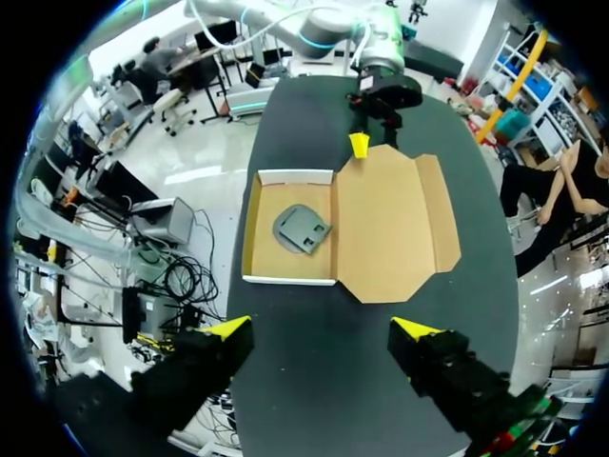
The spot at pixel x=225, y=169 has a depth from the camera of 1297 mm.
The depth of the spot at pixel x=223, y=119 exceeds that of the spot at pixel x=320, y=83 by 985 mm.
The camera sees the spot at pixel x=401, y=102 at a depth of 241 mm.
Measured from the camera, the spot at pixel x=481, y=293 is 323 mm away.
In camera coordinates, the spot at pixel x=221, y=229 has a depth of 1049 mm.
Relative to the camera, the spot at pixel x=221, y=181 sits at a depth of 1265 mm.
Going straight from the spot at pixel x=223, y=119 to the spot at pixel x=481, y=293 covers 2185 mm.
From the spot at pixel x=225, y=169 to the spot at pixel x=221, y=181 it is 106 mm.
